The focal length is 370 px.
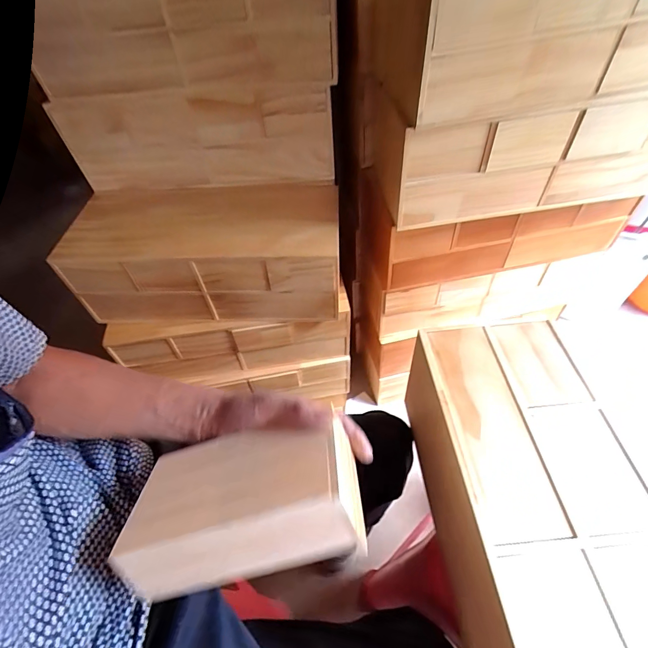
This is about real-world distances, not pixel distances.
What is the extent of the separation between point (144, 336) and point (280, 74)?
52.6 centimetres

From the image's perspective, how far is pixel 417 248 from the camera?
0.647 m

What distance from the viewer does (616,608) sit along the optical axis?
0.280 metres

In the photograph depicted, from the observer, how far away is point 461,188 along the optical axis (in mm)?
542

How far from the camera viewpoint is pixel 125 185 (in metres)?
0.704

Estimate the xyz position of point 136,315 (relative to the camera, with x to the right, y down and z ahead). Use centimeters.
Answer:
(-35.8, -1.5, 70.7)

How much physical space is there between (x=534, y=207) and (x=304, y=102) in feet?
1.335

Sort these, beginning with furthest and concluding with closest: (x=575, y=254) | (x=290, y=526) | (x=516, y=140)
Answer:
(x=575, y=254)
(x=516, y=140)
(x=290, y=526)

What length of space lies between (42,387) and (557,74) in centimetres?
67.1

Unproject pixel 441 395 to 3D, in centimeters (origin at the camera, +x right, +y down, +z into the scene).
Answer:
(12.5, 7.6, 39.3)

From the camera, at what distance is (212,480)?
12.97 inches

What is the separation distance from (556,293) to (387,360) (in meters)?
0.400

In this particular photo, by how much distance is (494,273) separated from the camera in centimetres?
74.1

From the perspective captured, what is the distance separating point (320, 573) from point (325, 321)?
59.8cm

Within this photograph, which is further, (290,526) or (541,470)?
(541,470)

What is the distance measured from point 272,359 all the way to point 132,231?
36.6 cm

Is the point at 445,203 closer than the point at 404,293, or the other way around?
the point at 445,203

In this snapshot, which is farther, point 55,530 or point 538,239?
point 538,239

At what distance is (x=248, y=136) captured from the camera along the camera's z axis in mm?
673

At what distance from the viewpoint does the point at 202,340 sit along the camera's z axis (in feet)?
2.412

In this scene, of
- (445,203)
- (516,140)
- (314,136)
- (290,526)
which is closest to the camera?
(290,526)

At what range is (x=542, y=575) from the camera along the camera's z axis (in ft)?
0.966

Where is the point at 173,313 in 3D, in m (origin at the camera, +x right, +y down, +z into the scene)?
(-0.286, -0.019, 0.703)
